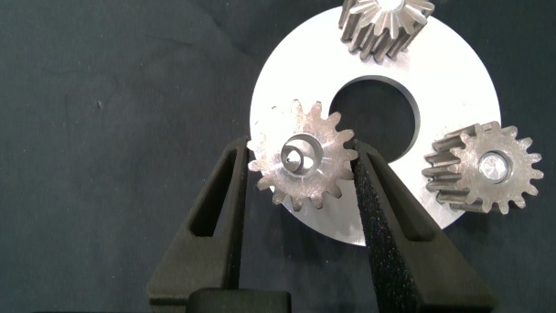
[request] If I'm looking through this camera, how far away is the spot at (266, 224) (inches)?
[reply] Depth: 6.7 in.
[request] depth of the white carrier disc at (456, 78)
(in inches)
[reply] 6.6 in, roughly.
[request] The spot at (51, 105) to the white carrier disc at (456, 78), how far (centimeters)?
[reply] Close to 23.8 cm.
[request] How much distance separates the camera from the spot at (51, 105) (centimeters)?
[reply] 17.7 cm.
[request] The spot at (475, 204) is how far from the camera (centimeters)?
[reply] 13.9 cm or so.
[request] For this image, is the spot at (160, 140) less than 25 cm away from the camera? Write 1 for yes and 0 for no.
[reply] 1
